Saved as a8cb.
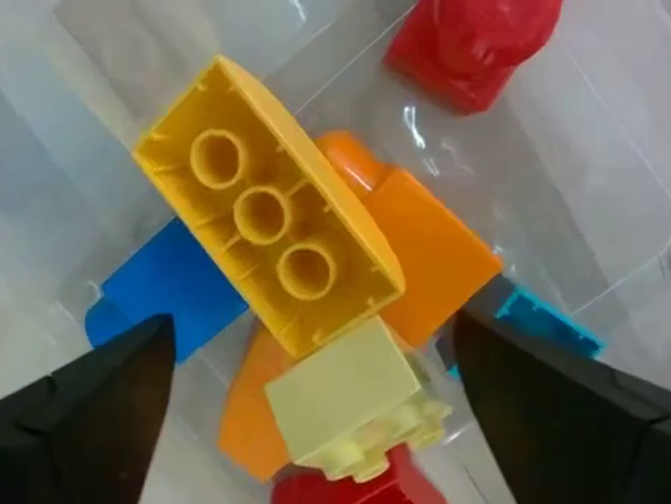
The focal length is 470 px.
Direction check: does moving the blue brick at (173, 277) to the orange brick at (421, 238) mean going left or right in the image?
Right

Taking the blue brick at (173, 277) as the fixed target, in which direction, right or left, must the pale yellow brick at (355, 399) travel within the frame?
Left

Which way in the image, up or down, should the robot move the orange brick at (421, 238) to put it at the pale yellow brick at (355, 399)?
Down

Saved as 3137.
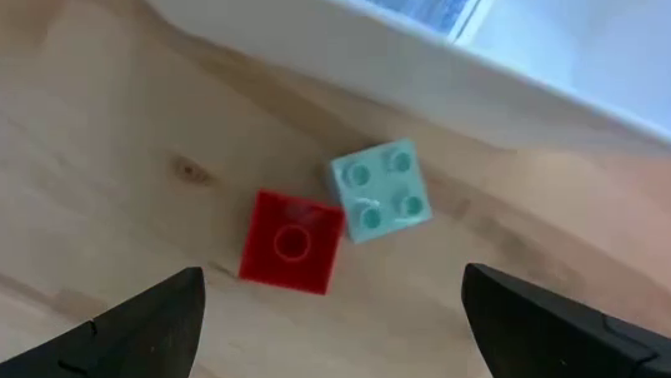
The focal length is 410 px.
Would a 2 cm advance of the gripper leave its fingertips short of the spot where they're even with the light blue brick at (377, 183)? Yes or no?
Yes

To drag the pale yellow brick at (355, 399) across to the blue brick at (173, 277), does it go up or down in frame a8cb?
Up

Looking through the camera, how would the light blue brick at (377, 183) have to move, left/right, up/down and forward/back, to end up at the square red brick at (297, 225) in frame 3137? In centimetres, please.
Left: 2.9 cm, then down: 1.5 cm, then back: 0.4 cm

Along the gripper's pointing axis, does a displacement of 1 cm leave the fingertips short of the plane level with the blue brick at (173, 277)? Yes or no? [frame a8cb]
Yes

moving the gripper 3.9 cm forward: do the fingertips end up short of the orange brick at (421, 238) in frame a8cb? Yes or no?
No

